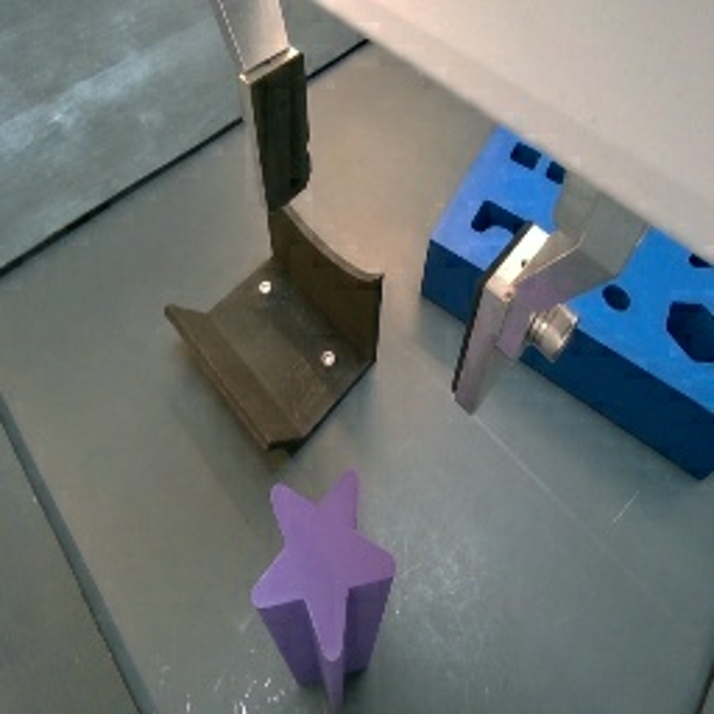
Prompt: Could you estimate how far the point at <458, 681> is from the camera?
a. 17.3 in
b. 9.8 in
c. 5.6 in
d. 30.4 in
Response: b

Prompt: Which is farther away in this picture, the point at <244, 235> or the point at <227, 475>?
a. the point at <227, 475>
b. the point at <244, 235>
Response: b

Prompt: The point at <143, 333> or the point at <280, 447>: which one is nearer the camera?
a. the point at <143, 333>
b. the point at <280, 447>
Response: b

Prompt: Compute the depth of the point at <617, 430> in camera coordinates.
a. 12.6 in
b. 6.1 in
Response: a

Prompt: how far away is the point at <626, 483> from the camera in this shot
a. 2.5 in
b. 7.1 in
c. 4.2 in
d. 11.9 in
Response: d

Prompt: how far the point at <626, 483> from the point at <458, 681>
a. 1.9 in
b. 3.4 in
c. 1.0 in
d. 6.3 in
Response: d

